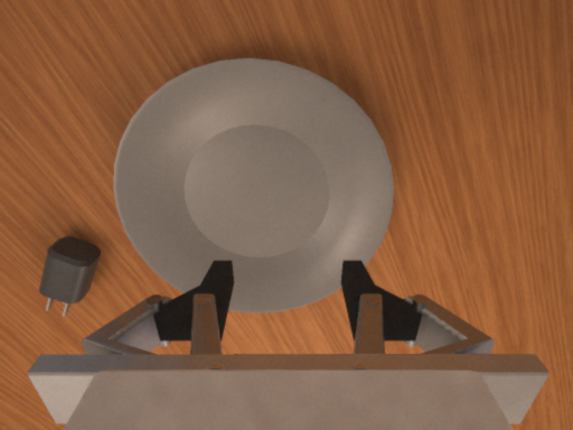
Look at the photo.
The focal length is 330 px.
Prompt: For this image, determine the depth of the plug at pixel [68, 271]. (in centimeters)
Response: about 23.7 centimeters

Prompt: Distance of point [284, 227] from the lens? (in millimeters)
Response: about 249 millimeters

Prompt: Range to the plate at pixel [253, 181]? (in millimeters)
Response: about 231 millimeters

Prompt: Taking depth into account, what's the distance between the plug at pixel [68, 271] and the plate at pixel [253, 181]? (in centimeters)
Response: about 14.8 centimeters

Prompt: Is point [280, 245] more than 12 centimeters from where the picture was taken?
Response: yes

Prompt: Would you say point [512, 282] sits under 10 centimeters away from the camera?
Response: no

